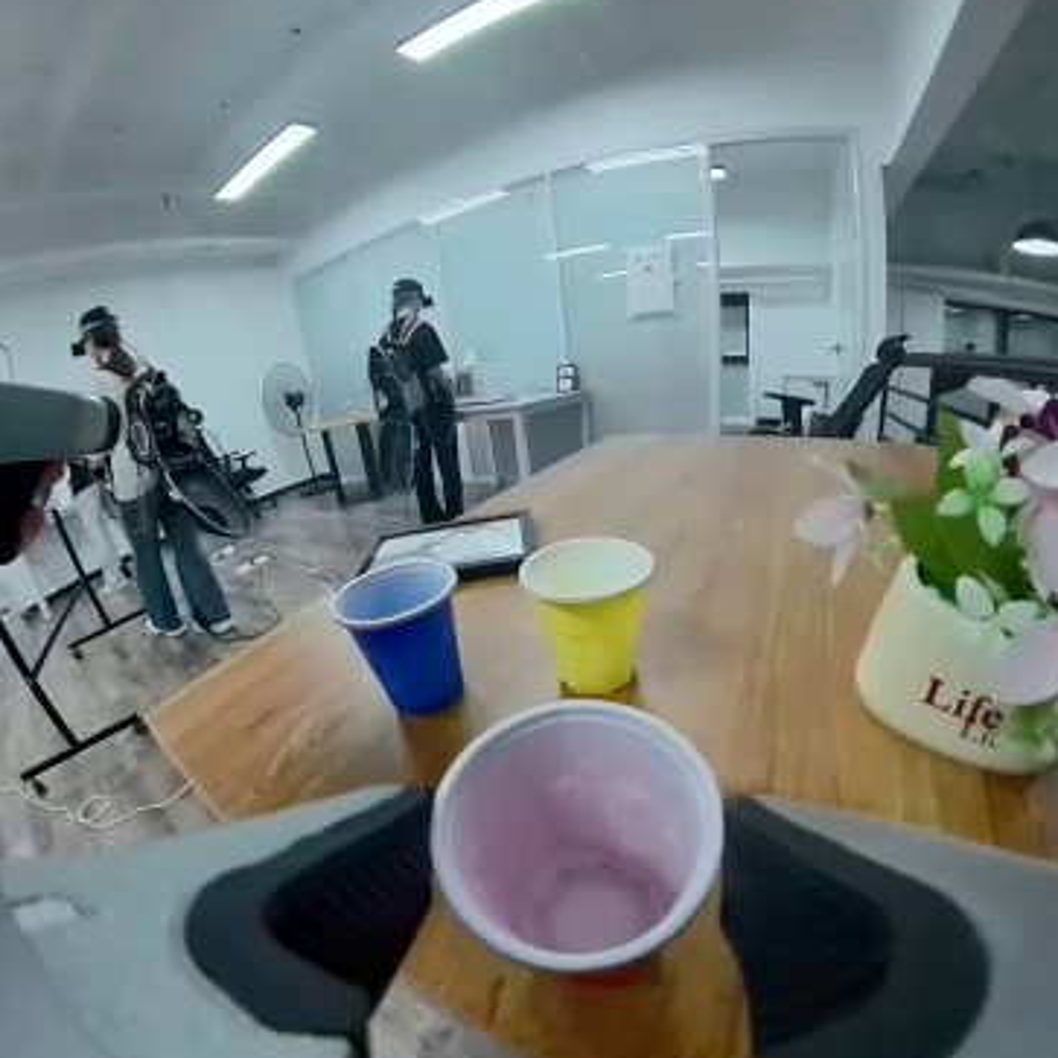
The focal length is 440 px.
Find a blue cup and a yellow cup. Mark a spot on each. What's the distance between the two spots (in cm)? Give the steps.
Blue cup: at (403, 636), depth ≈ 22.5 cm
Yellow cup: at (590, 610), depth ≈ 21.8 cm
Difference in the image plane ≈ 10.0 cm
Depth difference = 22.5 - 21.8 = 0.7 cm
Distance = √(difference in the image plane² + depth difference²) = √(10.0² + 0.7²) = 10.0 cm
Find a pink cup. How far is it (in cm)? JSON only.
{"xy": [578, 835], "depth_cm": 11.7}
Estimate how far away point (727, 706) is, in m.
0.24
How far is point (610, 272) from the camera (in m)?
2.70
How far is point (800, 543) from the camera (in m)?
0.41
